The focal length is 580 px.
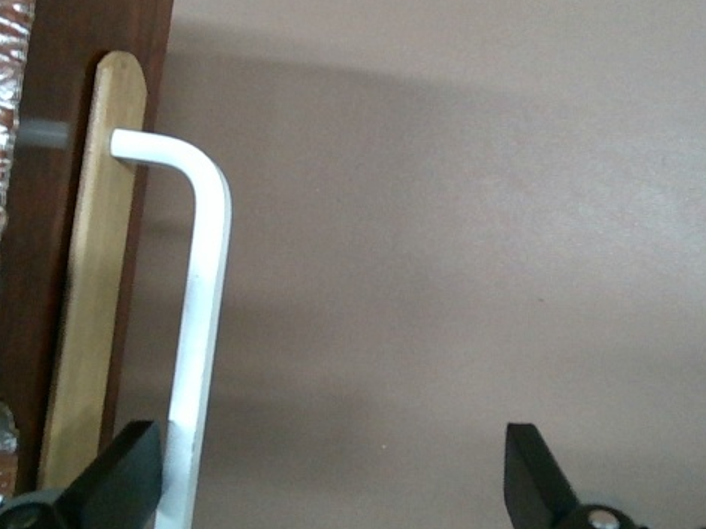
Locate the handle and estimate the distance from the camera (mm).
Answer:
[204, 305], 148 mm

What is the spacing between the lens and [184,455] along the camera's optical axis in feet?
0.491

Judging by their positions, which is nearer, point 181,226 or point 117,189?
point 117,189

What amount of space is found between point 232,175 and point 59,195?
0.169 metres

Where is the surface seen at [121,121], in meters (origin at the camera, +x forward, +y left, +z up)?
(0.150, 0.060, 0.037)

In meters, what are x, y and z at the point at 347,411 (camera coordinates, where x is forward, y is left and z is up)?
(0.297, 0.003, -0.074)

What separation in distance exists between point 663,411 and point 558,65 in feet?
0.605

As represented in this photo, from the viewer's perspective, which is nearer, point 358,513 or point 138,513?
point 138,513

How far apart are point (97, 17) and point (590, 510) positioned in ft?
0.498

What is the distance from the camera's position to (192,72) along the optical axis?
0.975ft

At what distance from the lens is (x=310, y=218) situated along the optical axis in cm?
29.6

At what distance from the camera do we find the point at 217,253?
0.488ft

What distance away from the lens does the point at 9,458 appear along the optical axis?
5.10 inches

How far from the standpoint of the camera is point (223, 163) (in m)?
0.297

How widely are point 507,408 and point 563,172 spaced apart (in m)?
0.123

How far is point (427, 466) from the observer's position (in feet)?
0.970

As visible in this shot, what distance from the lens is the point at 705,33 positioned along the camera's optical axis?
0.938 ft
